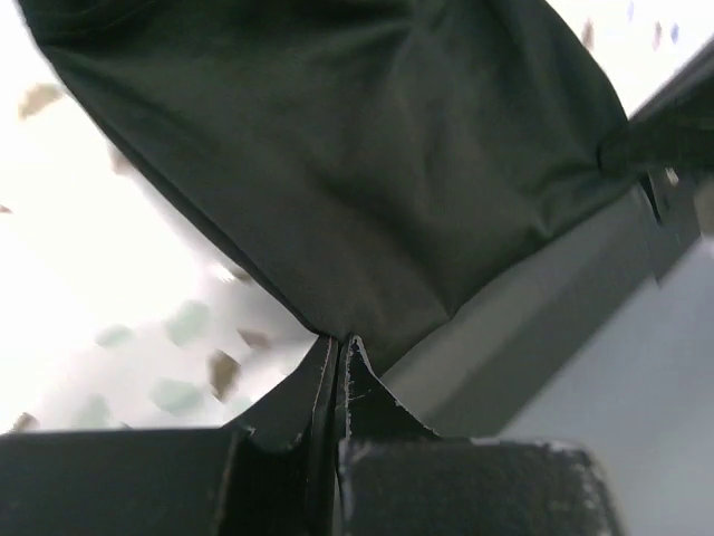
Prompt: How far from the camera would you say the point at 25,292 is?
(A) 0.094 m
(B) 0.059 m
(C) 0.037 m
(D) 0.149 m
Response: D

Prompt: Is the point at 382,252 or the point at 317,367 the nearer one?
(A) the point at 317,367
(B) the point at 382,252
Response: A

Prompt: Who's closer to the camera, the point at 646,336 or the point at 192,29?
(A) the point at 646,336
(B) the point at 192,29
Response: B

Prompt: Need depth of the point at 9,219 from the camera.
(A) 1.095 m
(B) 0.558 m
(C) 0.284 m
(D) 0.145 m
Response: D

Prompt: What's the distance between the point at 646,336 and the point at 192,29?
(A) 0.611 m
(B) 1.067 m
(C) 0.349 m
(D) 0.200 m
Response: C

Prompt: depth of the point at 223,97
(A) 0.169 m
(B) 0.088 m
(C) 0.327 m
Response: A

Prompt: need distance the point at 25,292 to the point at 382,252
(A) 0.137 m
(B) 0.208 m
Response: A

